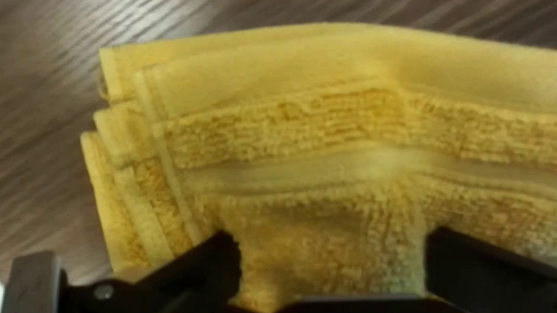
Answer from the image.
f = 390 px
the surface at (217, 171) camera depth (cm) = 13.3
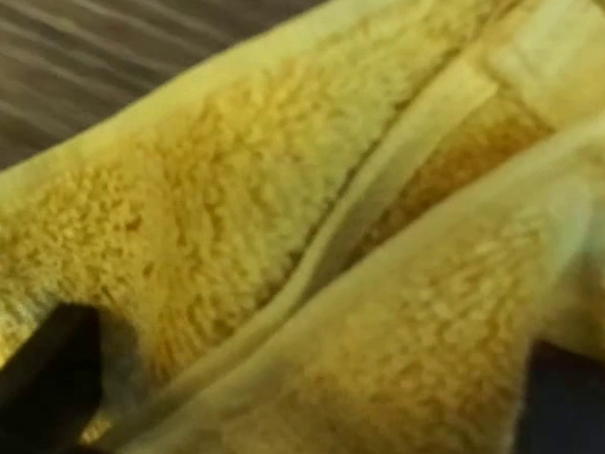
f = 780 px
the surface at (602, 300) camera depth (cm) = 14.2
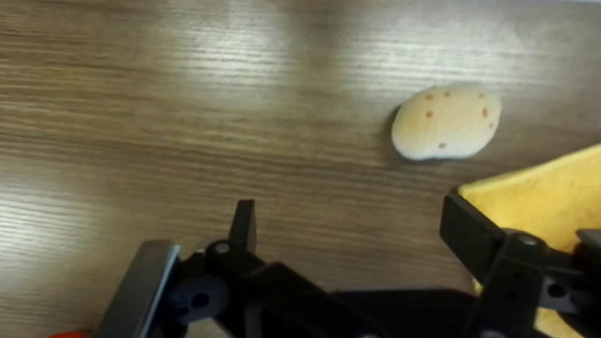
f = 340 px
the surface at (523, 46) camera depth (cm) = 20.1
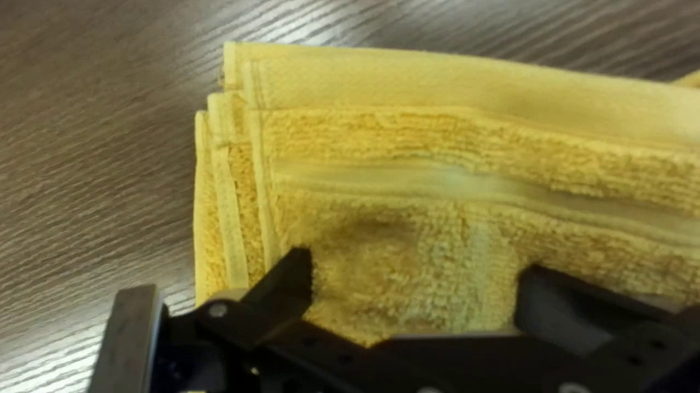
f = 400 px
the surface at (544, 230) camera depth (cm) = 13.1
